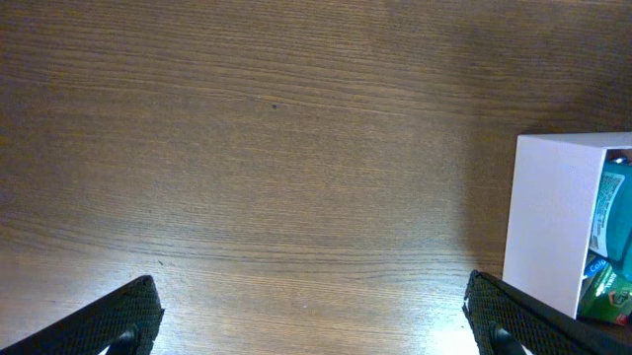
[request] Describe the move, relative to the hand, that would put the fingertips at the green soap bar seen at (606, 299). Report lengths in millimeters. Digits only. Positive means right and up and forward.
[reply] +273, -162, +148
